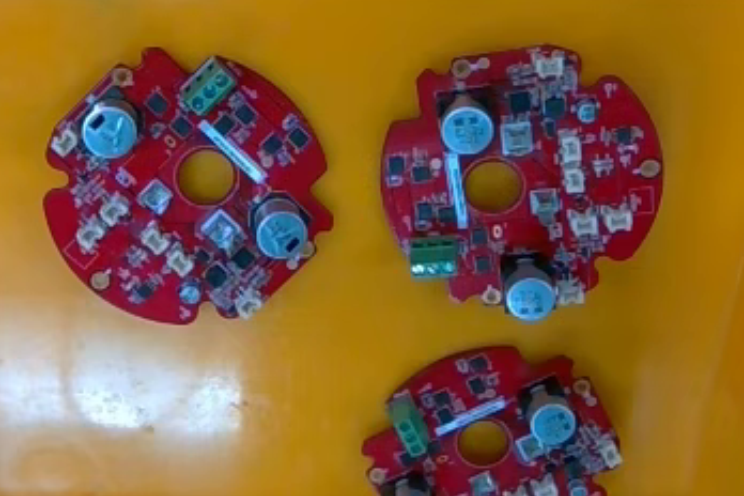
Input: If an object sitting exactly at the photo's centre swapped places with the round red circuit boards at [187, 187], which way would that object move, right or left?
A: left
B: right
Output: A: left
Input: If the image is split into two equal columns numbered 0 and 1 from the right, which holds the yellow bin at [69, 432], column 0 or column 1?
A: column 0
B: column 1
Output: B: column 1
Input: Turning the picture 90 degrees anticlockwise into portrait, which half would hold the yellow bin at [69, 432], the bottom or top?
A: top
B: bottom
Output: B: bottom
